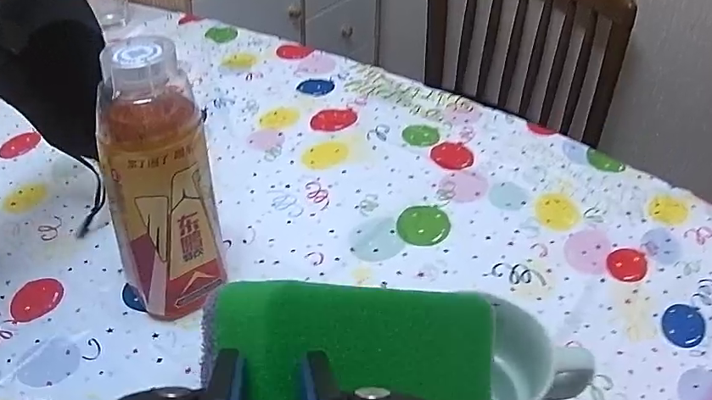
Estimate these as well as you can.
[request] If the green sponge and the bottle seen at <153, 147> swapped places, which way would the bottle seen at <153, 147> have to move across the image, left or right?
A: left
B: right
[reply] B
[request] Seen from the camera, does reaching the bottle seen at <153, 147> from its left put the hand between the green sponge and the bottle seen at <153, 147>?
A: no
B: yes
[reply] A
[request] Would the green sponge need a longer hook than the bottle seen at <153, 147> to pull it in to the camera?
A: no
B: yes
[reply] A
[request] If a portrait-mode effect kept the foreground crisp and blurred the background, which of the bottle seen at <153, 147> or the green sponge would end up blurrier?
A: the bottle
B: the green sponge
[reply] A
